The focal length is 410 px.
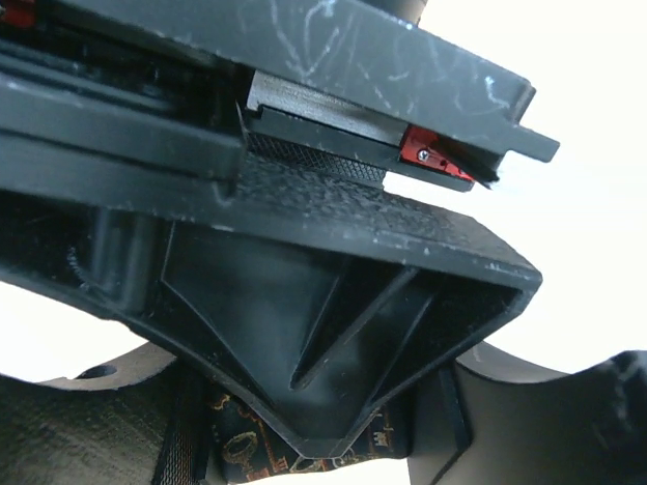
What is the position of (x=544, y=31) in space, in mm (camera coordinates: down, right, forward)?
(-78, 81, 148)

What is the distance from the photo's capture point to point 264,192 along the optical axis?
0.160 feet

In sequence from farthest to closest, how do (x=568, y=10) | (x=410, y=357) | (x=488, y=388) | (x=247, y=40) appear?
1. (x=568, y=10)
2. (x=410, y=357)
3. (x=488, y=388)
4. (x=247, y=40)

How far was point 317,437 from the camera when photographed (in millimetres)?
98

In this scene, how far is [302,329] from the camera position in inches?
3.12

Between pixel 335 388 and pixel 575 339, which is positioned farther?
pixel 575 339

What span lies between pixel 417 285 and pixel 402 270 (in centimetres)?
2.0

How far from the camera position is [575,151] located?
150 mm

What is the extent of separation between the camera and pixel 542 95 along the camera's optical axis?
14.9 centimetres

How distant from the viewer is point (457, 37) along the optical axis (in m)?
0.148

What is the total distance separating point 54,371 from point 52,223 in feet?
0.438

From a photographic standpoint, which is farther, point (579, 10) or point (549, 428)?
point (579, 10)

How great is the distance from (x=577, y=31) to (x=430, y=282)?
0.426 ft

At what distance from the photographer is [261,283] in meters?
0.071

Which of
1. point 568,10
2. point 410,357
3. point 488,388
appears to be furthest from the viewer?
point 568,10

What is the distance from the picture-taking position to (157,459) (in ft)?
0.220

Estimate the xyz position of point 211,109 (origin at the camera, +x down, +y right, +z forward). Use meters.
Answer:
(-0.015, -0.013, 0.046)

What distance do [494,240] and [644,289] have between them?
0.129 meters

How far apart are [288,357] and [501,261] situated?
0.045m

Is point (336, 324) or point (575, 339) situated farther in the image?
point (575, 339)

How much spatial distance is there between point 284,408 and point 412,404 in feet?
0.129

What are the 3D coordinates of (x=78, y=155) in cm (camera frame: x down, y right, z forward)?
(-0.8, -2.3, 3.8)

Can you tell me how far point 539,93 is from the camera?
5.87 inches
